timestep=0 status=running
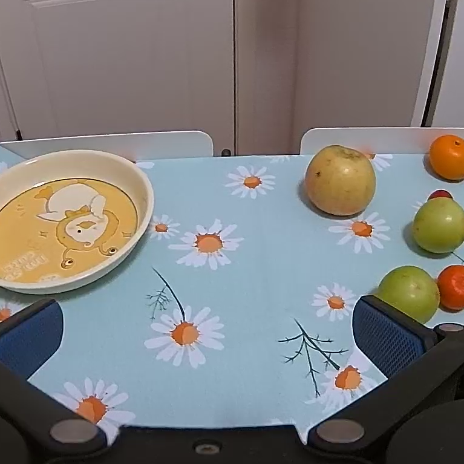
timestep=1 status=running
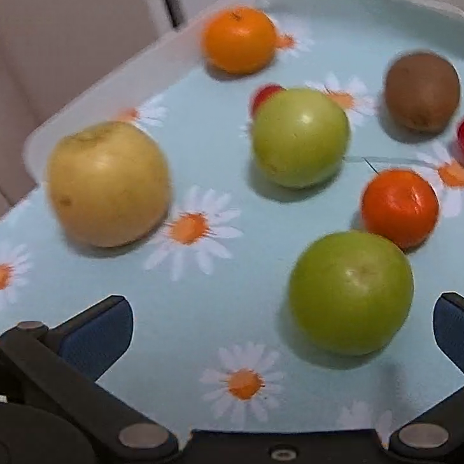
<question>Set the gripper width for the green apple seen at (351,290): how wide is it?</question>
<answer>50 mm</answer>
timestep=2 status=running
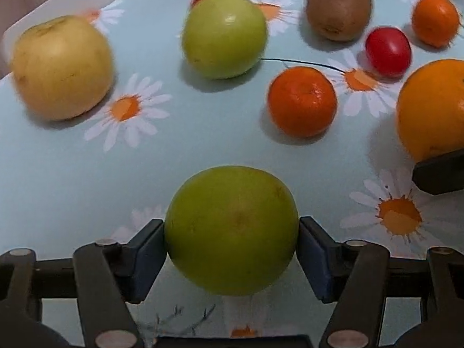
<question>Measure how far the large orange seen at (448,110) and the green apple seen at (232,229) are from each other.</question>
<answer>108 mm</answer>
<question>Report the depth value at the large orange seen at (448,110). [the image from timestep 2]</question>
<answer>154 mm</answer>
